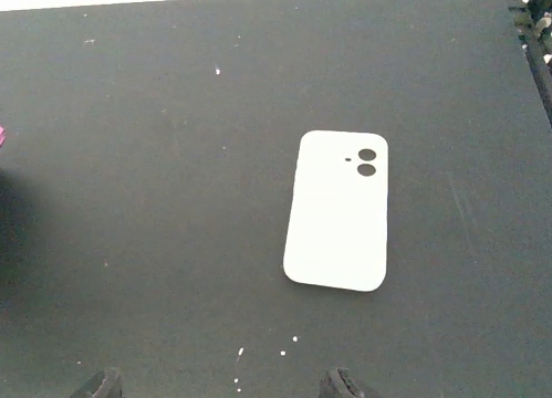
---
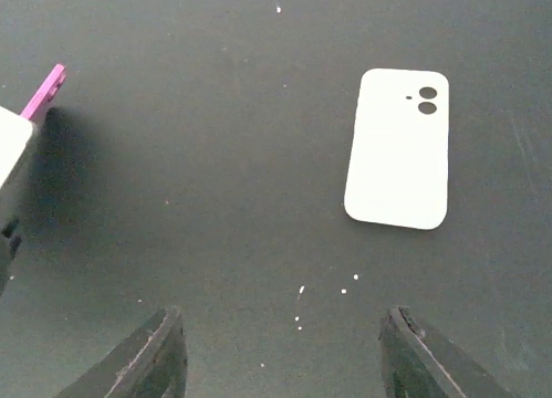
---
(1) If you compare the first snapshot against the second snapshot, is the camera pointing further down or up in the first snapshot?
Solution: up
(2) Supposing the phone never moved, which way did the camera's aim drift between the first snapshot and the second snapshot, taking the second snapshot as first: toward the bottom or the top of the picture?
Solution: the top
